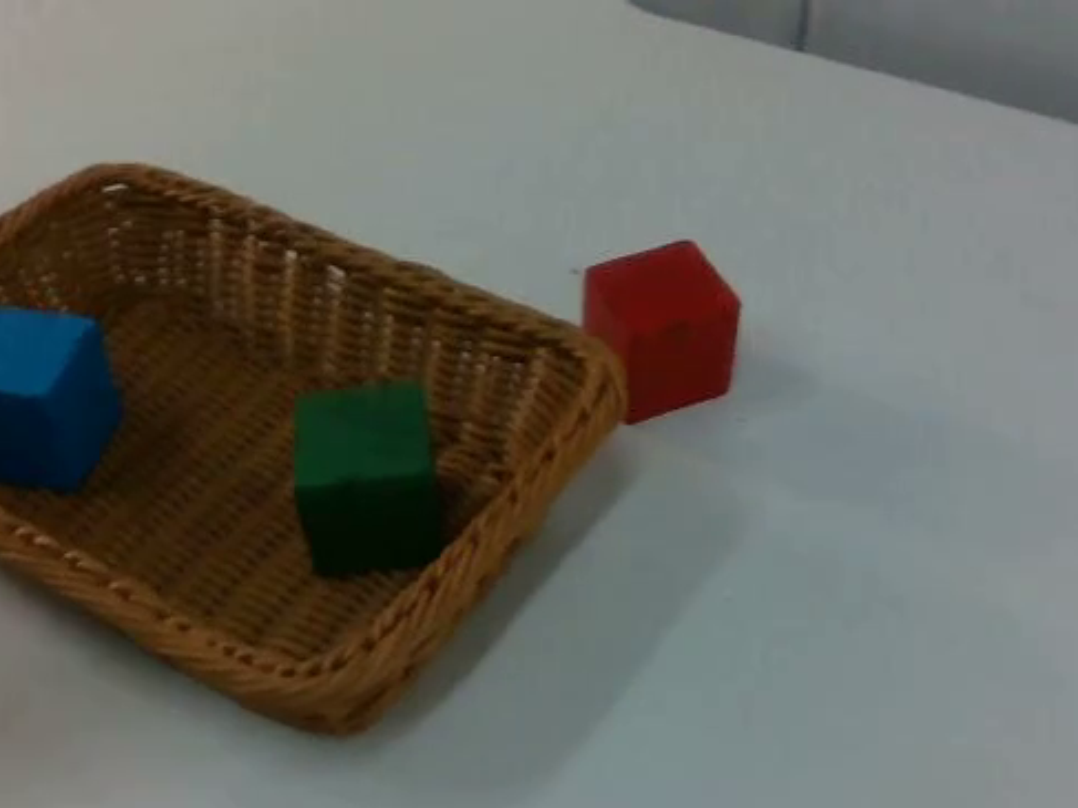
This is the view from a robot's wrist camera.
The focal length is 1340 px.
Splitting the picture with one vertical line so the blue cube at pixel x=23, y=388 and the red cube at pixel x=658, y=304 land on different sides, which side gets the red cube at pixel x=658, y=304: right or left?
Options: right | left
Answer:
right
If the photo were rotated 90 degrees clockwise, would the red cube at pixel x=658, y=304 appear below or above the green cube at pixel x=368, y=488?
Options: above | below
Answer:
below
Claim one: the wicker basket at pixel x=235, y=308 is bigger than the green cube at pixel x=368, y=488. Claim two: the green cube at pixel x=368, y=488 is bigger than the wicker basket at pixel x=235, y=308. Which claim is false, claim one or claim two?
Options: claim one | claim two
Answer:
claim two
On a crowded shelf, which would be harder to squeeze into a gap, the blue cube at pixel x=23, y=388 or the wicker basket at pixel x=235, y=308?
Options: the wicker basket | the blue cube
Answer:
the wicker basket
